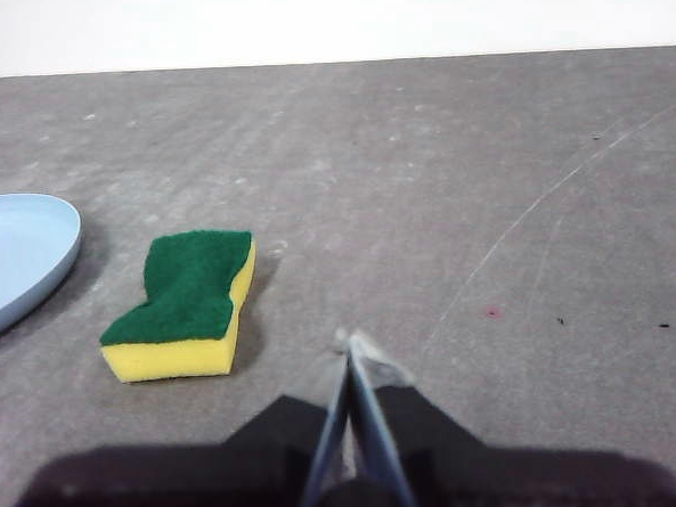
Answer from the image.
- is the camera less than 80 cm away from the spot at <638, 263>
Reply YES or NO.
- YES
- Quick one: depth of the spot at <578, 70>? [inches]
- 24.7 in
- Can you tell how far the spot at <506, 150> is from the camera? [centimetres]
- 47.0 cm
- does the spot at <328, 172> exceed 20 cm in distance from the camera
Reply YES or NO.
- YES
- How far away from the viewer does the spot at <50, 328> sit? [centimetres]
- 33.8 cm
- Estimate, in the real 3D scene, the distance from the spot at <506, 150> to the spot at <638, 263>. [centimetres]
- 18.2 cm
